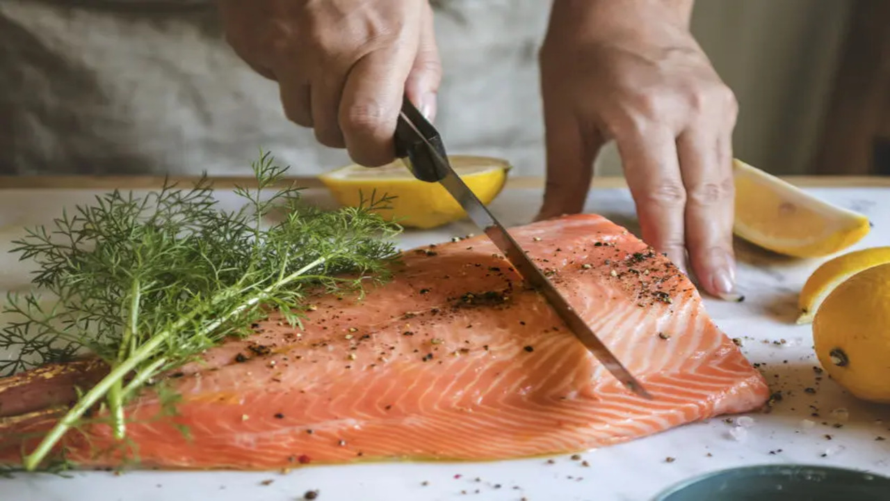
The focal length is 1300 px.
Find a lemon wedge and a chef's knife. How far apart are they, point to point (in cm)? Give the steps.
Lemon wedge: pixel (416, 191), depth ≈ 70.7 cm
Chef's knife: pixel (441, 172), depth ≈ 62.2 cm
Gap across the image ≈ 1.5 cm
Depth gap = 70.7 - 62.2 = 8.5 cm
Straight-line distance = sqrt(gap across the image^2 + depth gap^2) = sqrt(1.5^2 + 8.5^2) = 8.6 cm
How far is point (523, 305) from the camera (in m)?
0.567
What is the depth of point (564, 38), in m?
0.756
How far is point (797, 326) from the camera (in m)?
0.629
